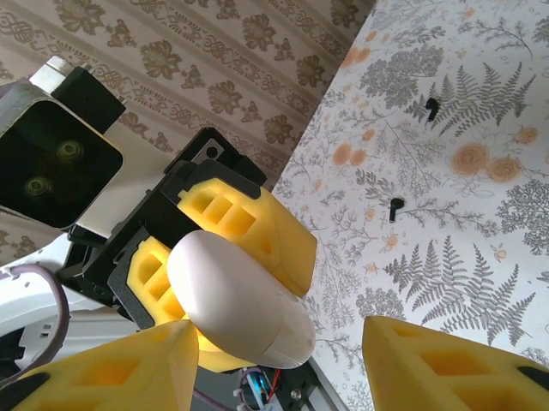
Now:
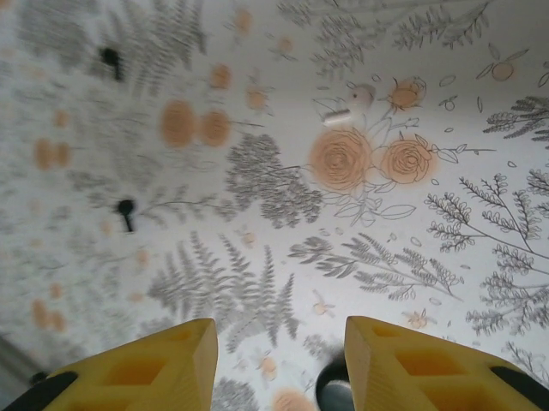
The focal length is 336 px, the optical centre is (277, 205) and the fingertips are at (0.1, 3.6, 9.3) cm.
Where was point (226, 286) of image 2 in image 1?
[462, 283]
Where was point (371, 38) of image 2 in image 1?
out of view
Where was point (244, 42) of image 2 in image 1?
out of view
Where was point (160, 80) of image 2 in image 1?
[468, 127]
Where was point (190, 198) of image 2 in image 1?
[456, 211]
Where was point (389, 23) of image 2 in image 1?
out of view
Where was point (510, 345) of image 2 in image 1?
out of view
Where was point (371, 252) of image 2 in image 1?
out of view
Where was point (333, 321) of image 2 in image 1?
out of view
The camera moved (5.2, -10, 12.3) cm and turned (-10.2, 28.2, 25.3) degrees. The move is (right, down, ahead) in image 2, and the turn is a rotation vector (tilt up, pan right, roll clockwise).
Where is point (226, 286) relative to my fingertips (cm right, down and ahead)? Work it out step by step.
Match in image 1: (462, 283)
Lens distortion: small
Without the rotation = (462, 283) rotated by (10.2, -28.2, -25.3) degrees = (285, 176)
Parallax in y = 176 − 286 = -110 px
Pixels from centre = 176 − 205 = -29 px
Depth = (focal length × move down − pixels from centre × move ahead) / parallax = (336 × (-10) − (-29) × 12.3) / (-110) = (-3360 − (-356.7)) / (-110) = -3003.3 / (-110) = 27.3 cm
Right of the camera = (x − centre x) × depth / focal length = (226 − 277) × 27.3 / 336 = -4.1 cm
Down from the camera = (y − centre y) × depth / focal length = (286 − 205) × 27.3 / 336 = 6.6 cm
Offset = (right, down, depth) − fingertips = (-4.1, 6.6, 27.3) − (0.1, 3.6, 9.3) = (-4.2, 3.0, 18.0) cm
If I closed now, would that point be between the fingertips? no
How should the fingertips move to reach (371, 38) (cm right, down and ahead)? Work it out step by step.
Match in image 1: out of view, so can't triangulate
Estimated depth ≈ 20.3 cm
Right of the camera ≈ 5.8 cm
Down from the camera ≈ -10.2 cm
Offset = (right, down, depth) − fingertips = (5.8, -10.2, 20.3) − (0.1, 3.6, 9.3) = (5.7, -13.8, 11.0) cm
If I closed now, would that point be between the fingertips? no
